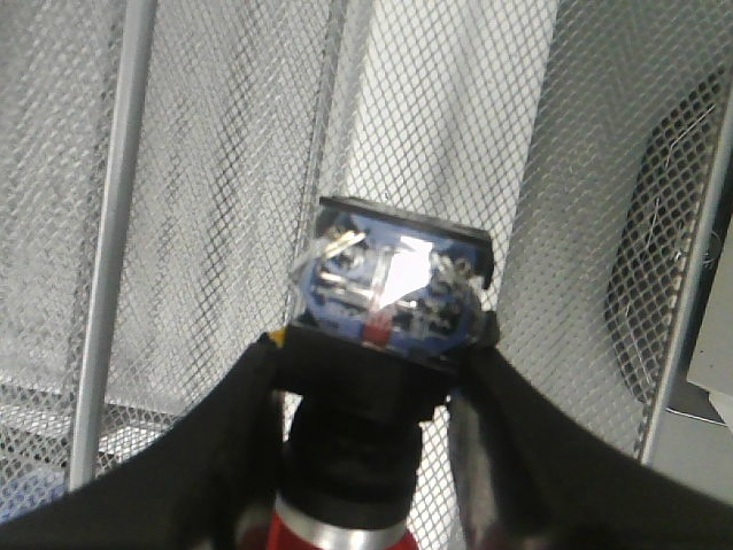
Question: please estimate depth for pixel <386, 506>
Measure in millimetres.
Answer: about 108 millimetres

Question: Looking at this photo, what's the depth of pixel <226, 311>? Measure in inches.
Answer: about 12.1 inches

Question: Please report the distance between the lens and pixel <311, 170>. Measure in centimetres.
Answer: about 29.0 centimetres

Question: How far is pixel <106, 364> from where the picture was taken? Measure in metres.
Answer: about 0.148 metres

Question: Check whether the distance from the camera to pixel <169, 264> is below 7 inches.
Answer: nope

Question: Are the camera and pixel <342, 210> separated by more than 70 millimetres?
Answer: yep

